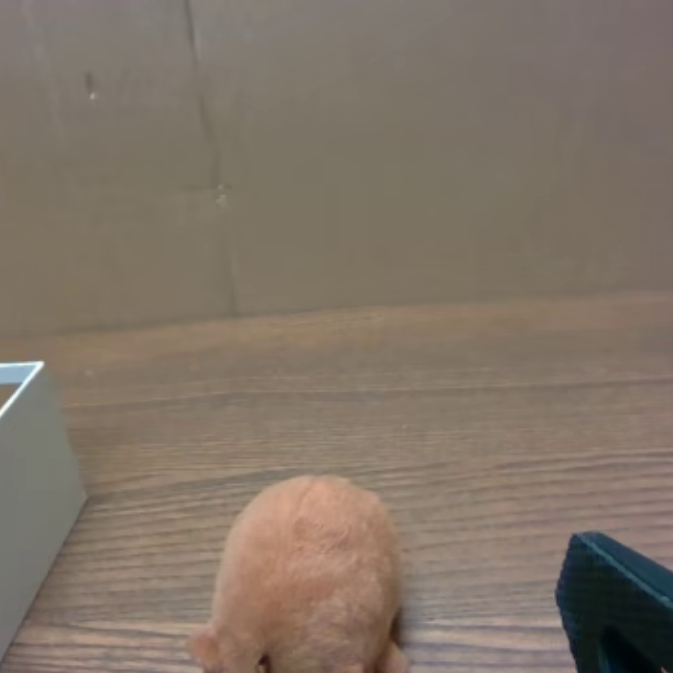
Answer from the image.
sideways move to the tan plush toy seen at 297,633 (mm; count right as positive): +14
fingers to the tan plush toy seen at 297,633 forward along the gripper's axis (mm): 83
